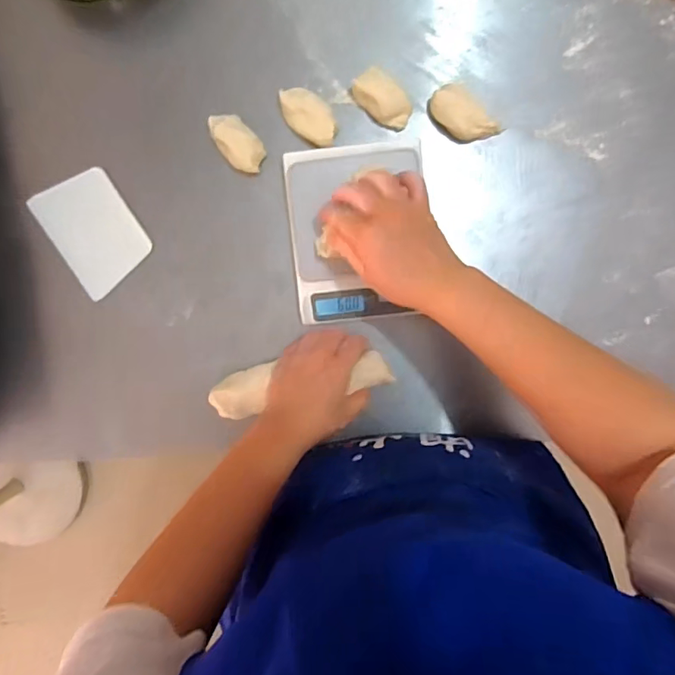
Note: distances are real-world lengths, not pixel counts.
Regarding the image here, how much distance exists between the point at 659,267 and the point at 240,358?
491 mm

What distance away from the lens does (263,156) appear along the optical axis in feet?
1.826

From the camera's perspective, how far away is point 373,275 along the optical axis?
0.464 meters

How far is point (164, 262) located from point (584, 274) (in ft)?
1.559

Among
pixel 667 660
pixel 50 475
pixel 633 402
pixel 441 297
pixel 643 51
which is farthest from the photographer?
pixel 50 475

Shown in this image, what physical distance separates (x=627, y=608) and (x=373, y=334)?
39.6 centimetres

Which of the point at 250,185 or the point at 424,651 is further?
the point at 250,185

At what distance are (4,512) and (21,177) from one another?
1104 millimetres

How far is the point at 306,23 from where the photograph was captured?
54.6 centimetres

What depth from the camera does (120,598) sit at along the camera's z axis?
379 millimetres

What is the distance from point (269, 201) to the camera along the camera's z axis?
568 mm

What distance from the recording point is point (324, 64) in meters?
0.554

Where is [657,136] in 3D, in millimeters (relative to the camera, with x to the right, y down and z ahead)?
(351, -221, 558)

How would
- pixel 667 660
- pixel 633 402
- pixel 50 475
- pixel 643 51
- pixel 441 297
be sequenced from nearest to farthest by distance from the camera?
pixel 667 660 < pixel 633 402 < pixel 441 297 < pixel 643 51 < pixel 50 475

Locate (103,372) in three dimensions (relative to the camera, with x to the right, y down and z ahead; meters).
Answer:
(-0.666, 0.100, 1.446)

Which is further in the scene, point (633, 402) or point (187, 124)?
point (187, 124)

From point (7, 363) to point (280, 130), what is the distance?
0.509 meters

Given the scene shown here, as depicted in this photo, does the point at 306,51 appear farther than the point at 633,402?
Yes

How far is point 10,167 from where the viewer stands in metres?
0.706

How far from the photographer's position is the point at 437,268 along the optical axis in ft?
1.428

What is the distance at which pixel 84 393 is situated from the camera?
56.08 inches

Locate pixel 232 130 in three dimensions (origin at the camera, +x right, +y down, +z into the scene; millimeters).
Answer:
(-110, -216, 531)

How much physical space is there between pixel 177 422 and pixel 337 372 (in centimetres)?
114.3
